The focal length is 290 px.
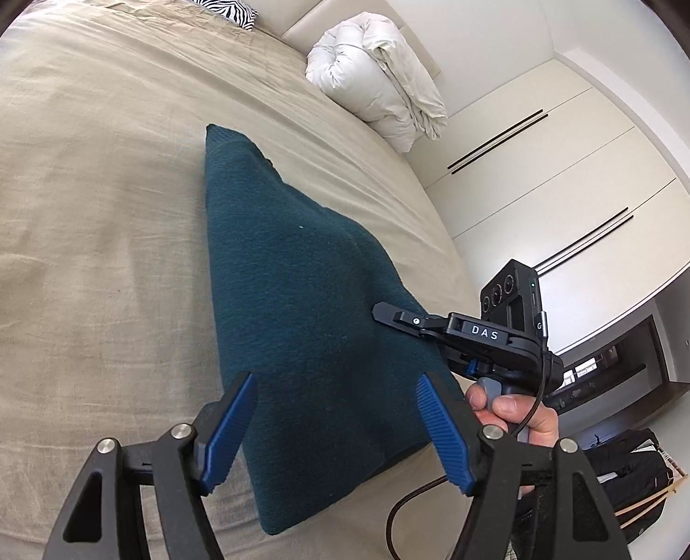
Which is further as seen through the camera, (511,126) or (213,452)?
(511,126)

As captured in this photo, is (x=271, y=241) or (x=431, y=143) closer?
(x=271, y=241)

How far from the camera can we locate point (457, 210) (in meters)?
1.893

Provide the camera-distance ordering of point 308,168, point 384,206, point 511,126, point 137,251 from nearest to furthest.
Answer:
point 137,251
point 308,168
point 384,206
point 511,126

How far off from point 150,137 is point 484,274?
6.038ft

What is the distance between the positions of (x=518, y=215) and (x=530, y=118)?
2.930ft

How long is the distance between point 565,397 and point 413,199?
3.740m

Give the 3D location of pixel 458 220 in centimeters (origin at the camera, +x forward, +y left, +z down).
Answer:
(187.4, -80.3, -42.7)

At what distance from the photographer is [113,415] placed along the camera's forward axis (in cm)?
9.5

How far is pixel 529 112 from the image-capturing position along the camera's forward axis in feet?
5.281

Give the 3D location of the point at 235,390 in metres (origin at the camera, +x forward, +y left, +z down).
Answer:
(0.095, 0.041, 0.041)

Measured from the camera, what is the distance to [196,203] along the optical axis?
21.3cm

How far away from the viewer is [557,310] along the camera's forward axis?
1360mm

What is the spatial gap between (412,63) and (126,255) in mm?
1245

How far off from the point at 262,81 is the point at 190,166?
0.482m

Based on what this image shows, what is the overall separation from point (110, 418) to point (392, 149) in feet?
4.520

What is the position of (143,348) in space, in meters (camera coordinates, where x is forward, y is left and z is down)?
(0.129, 0.114, 0.037)

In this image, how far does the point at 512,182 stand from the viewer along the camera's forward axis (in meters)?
1.650

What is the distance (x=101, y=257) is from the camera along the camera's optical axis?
0.127 metres

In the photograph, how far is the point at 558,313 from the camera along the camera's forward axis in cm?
135.2

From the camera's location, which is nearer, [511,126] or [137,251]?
[137,251]

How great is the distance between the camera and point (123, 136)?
0.170 meters

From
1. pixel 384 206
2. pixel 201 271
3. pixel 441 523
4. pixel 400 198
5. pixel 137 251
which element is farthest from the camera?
pixel 400 198
